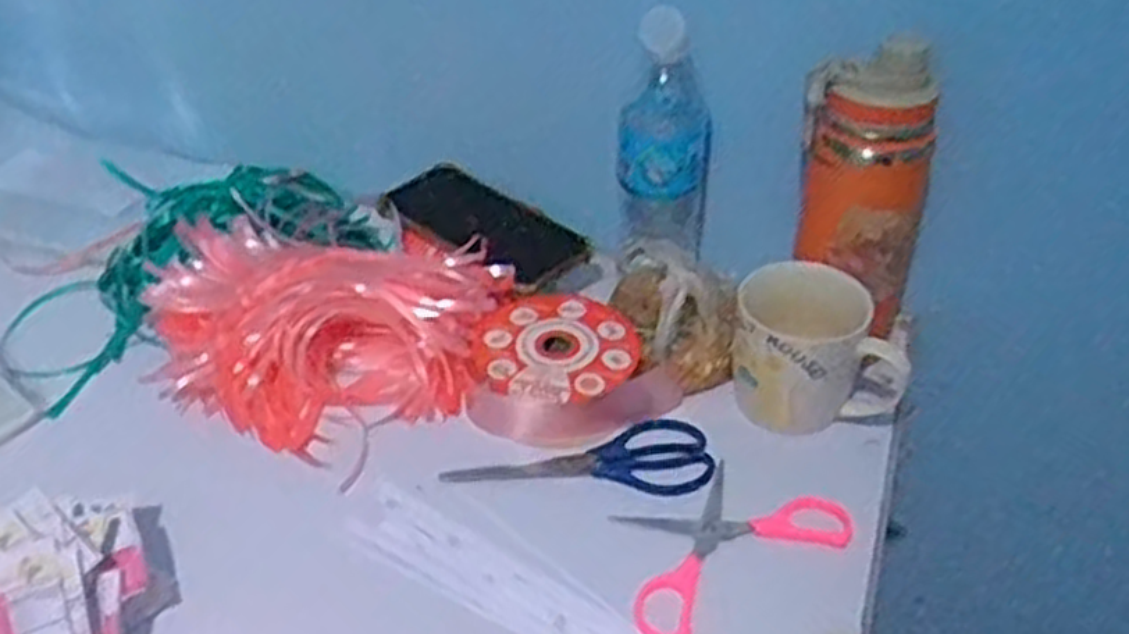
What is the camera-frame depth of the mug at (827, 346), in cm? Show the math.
Opposite edges: (732, 365), (910, 365)
Real span across the view ≈ 11.7 cm
Span in the image = 910 - 732 = 178 px
Focal length ≈ 1050 px
Depth = focal length * real span / span in the image = 1050 * 11.7 / 178 = 69.0 cm
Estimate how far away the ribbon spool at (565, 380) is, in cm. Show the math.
Opposite edges: (469, 399), (683, 398)
Real span across the view ≈ 14.5 cm
Span in the image = sqrt((683 - 469)^2 + (399 - 398)^2) = 214 px
Depth = focal length * real span / span in the image = 1050 * 14.5 / 214 = 71.1 cm
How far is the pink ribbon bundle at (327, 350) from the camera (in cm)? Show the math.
Opposite edges: (142, 296), (469, 346)
Real span across the view ≈ 23.5 cm
Span in the image = sqrt((469 - 142)^2 + (346 - 296)^2) = 331 px
Depth = focal length * real span / span in the image = 1050 * 23.5 / 331 = 74.5 cm
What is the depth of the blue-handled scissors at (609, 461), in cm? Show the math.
Opposite edges: (439, 475), (713, 475)
Real span across the view ≈ 17.7 cm
Span in the image = 713 - 439 = 274 px
Depth = focal length * real span / span in the image = 1050 * 17.7 / 274 = 67.8 cm
